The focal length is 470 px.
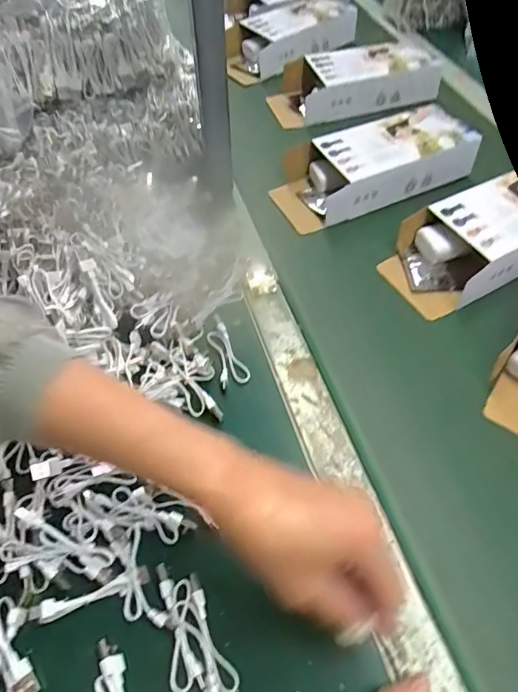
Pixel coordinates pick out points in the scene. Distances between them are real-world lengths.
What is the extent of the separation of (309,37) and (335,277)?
494 mm

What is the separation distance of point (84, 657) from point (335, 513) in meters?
0.210

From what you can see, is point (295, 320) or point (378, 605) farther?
point (295, 320)

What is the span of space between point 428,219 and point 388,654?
415 millimetres

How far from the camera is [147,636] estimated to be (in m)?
0.325

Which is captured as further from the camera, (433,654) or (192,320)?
(192,320)

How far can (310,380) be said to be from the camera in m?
0.446

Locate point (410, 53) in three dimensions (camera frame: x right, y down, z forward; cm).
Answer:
(23.0, -44.4, 71.3)

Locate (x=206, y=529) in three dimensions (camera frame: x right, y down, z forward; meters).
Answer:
(-0.040, 0.138, 0.354)

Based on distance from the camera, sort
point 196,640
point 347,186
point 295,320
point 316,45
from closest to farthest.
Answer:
1. point 196,640
2. point 295,320
3. point 347,186
4. point 316,45

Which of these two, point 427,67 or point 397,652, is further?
point 427,67

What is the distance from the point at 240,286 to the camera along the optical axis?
0.501 meters

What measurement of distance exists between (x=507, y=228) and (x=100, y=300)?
413 mm

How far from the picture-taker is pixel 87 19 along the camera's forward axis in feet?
1.640

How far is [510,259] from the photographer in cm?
47.2

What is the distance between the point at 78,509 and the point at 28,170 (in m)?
0.321

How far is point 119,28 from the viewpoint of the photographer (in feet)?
1.672

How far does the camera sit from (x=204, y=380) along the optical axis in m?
0.430

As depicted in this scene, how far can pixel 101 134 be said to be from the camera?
556mm

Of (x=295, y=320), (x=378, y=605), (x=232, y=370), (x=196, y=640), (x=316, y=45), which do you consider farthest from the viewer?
(x=316, y=45)

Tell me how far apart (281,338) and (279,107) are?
1.416 feet

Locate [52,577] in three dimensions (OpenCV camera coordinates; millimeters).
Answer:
(-148, 165, 337)

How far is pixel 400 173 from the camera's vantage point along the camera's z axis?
1.836 ft
